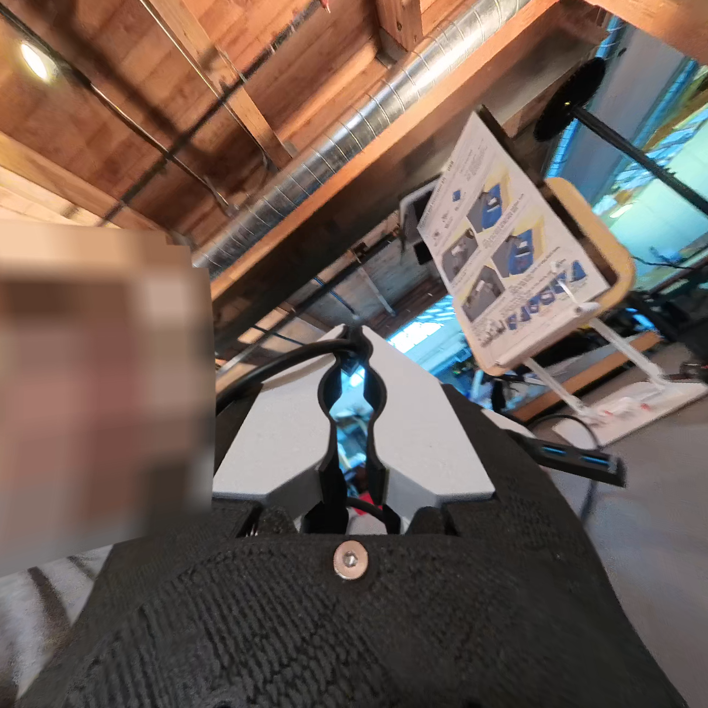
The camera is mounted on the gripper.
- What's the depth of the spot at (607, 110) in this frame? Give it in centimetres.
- 367.9 cm.
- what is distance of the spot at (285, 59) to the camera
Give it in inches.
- 82.7 in.
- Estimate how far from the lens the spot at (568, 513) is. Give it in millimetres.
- 60 mm.
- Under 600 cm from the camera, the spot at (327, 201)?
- Yes.
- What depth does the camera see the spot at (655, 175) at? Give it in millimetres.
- 1531 mm.
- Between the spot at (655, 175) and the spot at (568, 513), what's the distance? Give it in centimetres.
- 231.3 cm.
